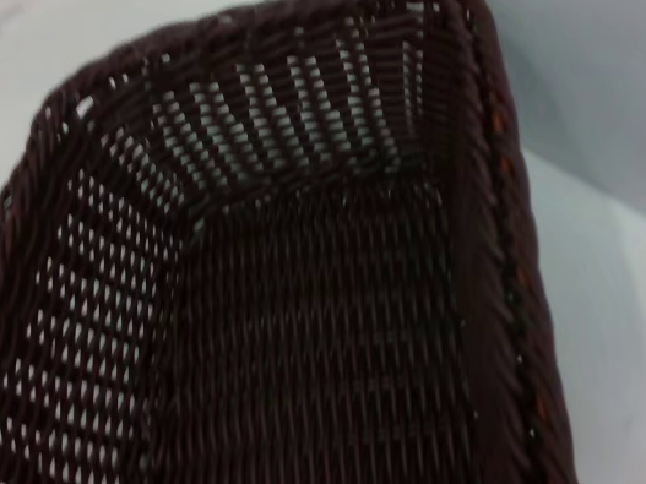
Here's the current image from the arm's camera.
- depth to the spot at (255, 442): 32.1 cm.
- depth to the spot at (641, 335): 30.9 cm.
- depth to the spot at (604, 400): 29.9 cm.
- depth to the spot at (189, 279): 38.1 cm.
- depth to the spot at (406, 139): 36.9 cm.
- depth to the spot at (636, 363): 30.4 cm.
